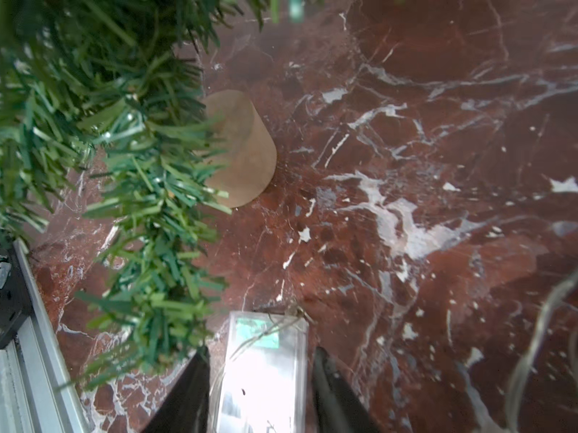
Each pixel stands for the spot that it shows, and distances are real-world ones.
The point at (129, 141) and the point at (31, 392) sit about 29.9 cm from each other.
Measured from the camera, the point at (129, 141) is 8.4 cm away.
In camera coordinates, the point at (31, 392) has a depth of 20.8 cm.
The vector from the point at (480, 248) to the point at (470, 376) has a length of 6.3 cm.
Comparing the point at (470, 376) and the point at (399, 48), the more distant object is the point at (399, 48).
